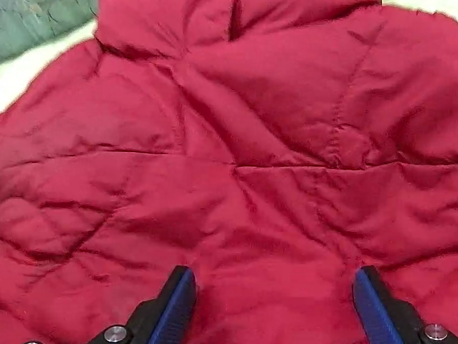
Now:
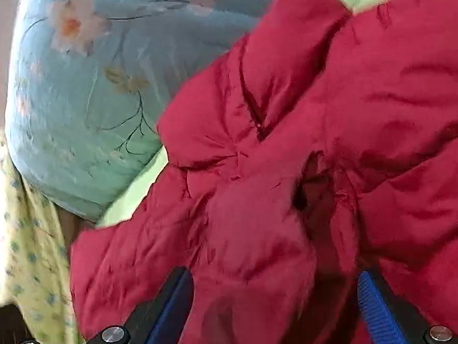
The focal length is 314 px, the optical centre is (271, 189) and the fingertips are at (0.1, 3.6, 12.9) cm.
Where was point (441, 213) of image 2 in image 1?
[443, 223]
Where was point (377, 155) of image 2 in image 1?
[405, 135]
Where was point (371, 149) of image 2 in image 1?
[400, 126]
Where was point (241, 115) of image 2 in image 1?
[216, 22]
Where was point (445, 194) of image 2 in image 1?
out of view
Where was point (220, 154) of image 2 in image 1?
[163, 50]
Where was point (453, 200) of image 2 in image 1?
out of view
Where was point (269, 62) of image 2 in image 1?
out of view
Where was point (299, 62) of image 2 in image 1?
[314, 8]
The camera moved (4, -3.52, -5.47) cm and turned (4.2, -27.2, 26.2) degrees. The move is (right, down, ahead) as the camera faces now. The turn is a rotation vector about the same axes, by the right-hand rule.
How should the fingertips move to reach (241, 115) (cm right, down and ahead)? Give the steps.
In image 1: (216, 22)
Lens distortion: too large to triangulate
Estimated depth ≈ 28.4 cm
Right of the camera = (x - centre x) × depth / focal length = (241 - 271) × 28.4 / 314 = -2.7 cm
Down from the camera = (y - centre y) × depth / focal length = (115 - 189) × 28.4 / 314 = -6.7 cm
Offset = (right, down, depth) - fingertips = (-2.7, -6.7, 28.4) - (0.1, 3.6, 12.9) = (-2.8, -10.3, 15.5) cm
Would closing now pinch that exact spot? no
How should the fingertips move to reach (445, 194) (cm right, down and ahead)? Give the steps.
In image 1: out of view, so can't triangulate
Estimated depth ≈ 11.5 cm
Right of the camera ≈ 7.1 cm
Down from the camera ≈ 0.2 cm
Offset = (right, down, depth) - fingertips = (7.1, 0.2, 11.5) - (0.1, 3.6, 12.9) = (7.0, -3.4, -1.4) cm
Would closing now pinch that exact spot? no
